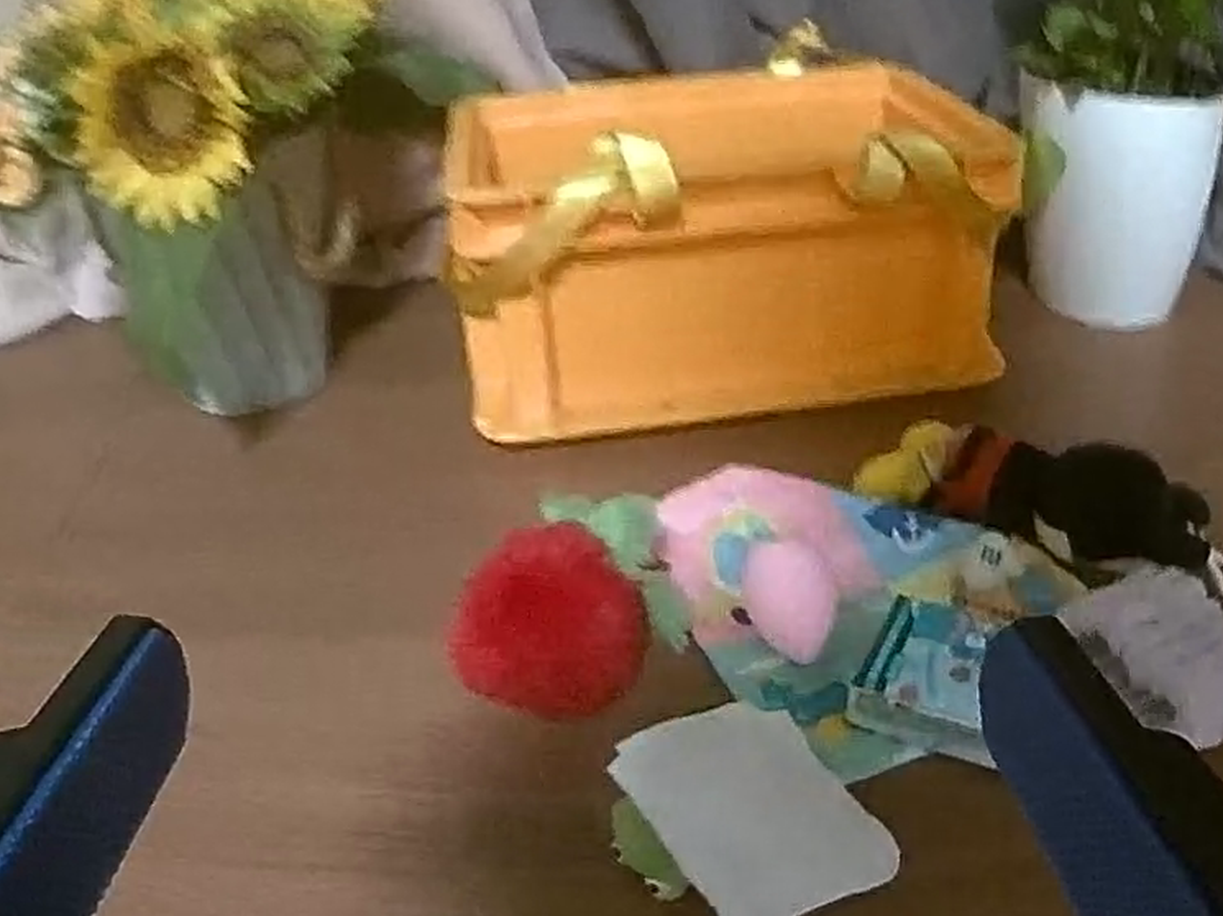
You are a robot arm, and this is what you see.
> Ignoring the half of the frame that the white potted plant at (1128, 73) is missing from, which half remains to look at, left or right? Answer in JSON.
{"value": "right"}
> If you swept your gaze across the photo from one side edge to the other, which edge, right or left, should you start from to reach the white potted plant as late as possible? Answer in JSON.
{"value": "left"}
